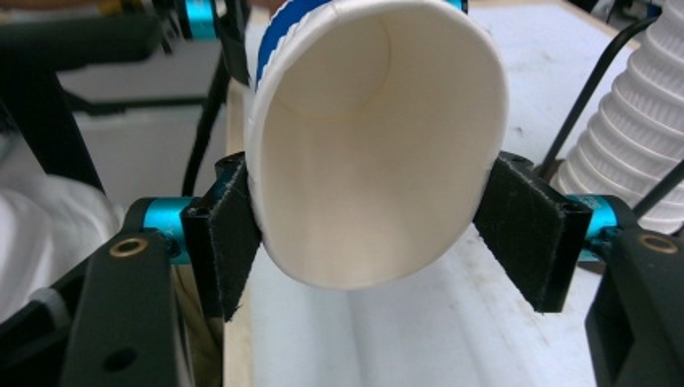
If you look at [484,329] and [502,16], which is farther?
[502,16]

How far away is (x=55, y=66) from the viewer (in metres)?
0.350

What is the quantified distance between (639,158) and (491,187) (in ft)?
0.512

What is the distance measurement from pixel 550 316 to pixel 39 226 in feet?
1.200

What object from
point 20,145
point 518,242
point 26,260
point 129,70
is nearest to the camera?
point 518,242

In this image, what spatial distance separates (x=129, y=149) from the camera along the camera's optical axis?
1.269 metres

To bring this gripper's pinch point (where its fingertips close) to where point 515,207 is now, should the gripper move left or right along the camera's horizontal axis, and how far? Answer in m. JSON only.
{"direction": "right", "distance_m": 0.033}

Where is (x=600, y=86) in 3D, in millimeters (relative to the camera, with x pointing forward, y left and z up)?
(393, -293, 121)

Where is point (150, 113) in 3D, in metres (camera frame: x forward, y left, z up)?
(1.413, 0.775, 0.321)

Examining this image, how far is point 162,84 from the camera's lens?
1525 millimetres

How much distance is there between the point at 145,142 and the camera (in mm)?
1298

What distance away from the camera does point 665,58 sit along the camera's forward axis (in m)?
0.169

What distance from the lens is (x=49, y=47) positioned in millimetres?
337

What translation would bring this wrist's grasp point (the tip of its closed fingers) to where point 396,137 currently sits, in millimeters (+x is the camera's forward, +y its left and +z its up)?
(16, -11, 27)

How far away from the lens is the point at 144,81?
5.064ft

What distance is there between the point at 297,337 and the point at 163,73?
171.8 centimetres

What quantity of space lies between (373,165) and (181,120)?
1447 mm

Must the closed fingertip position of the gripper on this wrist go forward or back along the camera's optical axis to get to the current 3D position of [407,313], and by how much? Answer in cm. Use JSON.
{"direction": "forward", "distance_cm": 9.8}

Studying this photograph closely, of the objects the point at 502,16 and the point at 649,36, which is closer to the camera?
the point at 649,36

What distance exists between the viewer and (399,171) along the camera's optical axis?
124mm

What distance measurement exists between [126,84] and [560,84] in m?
1.673

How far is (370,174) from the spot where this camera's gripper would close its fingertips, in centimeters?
2.2

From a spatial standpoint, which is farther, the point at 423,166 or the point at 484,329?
the point at 484,329

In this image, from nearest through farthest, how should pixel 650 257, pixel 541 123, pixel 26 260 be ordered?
pixel 650 257 < pixel 26 260 < pixel 541 123

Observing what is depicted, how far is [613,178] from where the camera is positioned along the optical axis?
20.7cm

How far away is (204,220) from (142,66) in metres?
1.904

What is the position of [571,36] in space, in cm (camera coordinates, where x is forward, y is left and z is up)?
(48.4, -32.0, 21.8)
